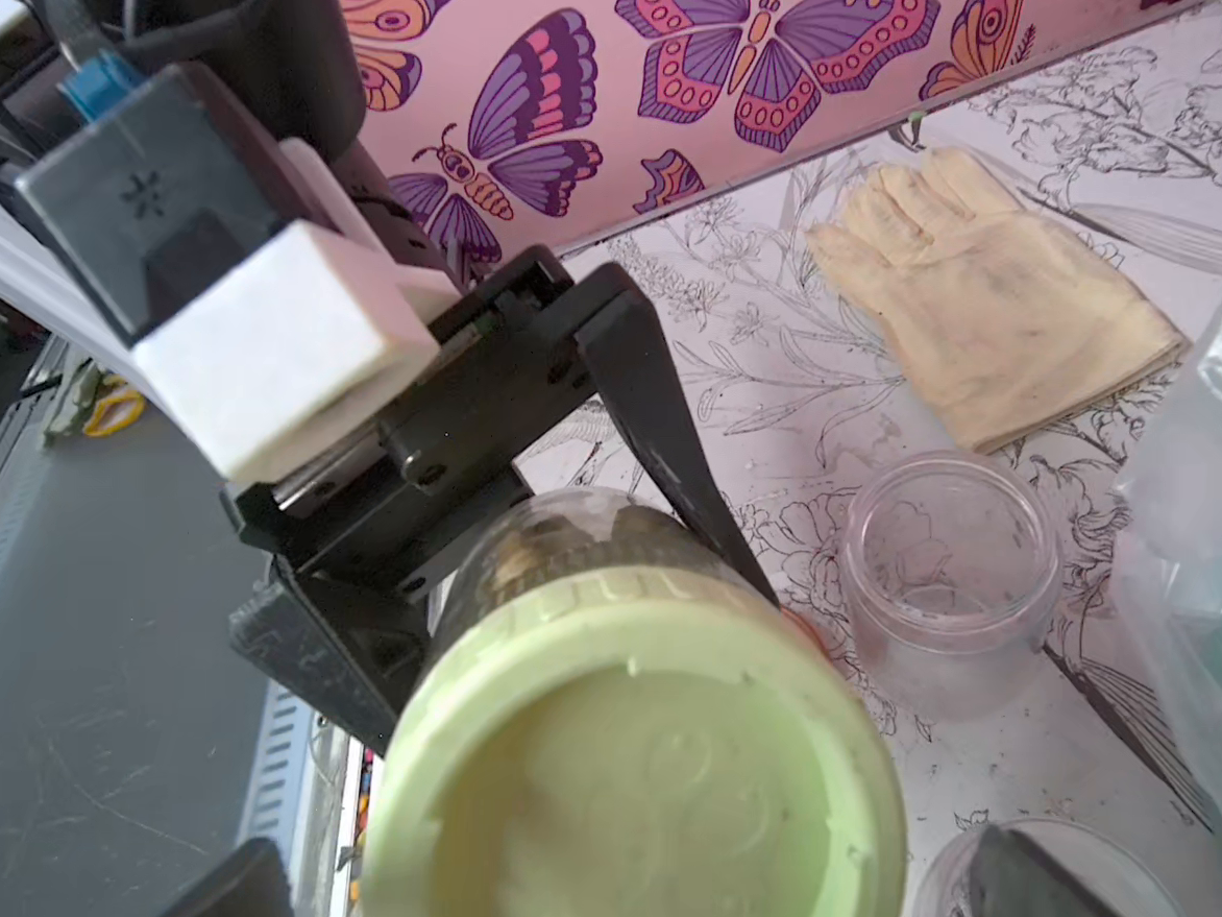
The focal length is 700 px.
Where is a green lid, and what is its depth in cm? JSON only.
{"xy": [635, 870], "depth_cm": 9.8}
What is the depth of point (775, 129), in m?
0.665
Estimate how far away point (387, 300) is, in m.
0.107
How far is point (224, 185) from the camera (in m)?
0.093
